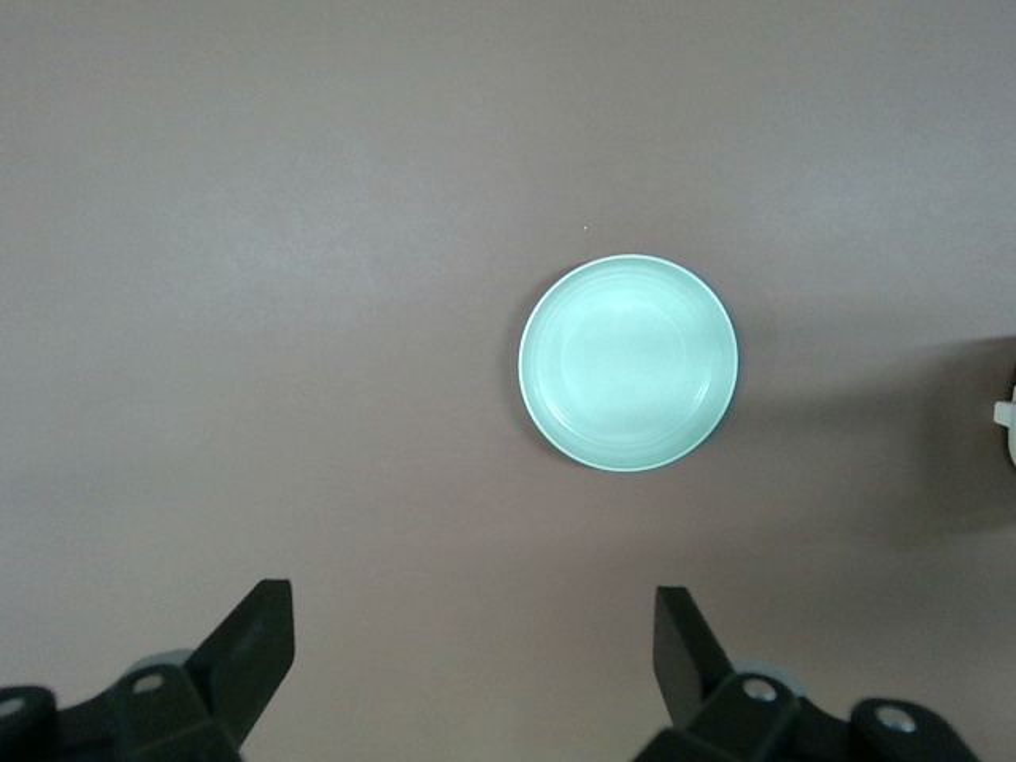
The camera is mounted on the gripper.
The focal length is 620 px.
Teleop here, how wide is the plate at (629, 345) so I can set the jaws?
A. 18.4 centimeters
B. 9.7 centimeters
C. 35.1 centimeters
A
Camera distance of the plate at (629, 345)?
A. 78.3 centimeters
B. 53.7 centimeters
B
